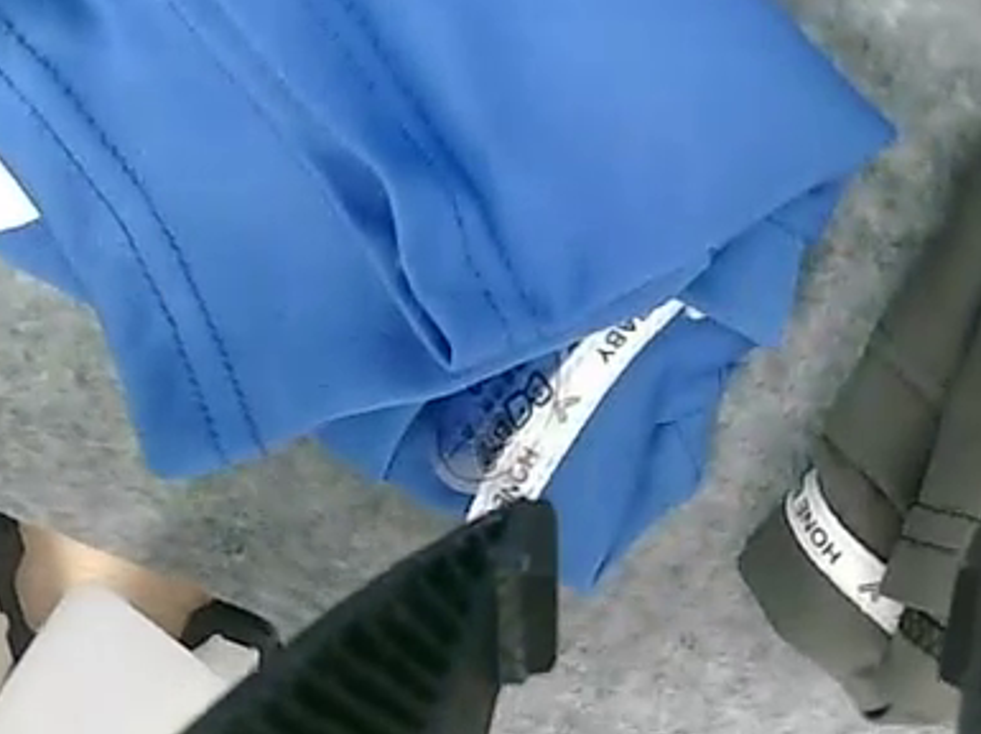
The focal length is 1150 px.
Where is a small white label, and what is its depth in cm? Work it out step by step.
Location: (854, 569)
Edge pixels: (793, 489), (895, 629)
Size in pixels = √((895 - 793)² + (629 - 489)²) = 173 px
Real size ≈ 3.2 cm
Depth = focal length × real size / size in pixels = 1150 × 3.2 / 173 = 21.3 cm
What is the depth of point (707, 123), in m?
0.18
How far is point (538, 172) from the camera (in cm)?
17.9
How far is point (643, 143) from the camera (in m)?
0.18
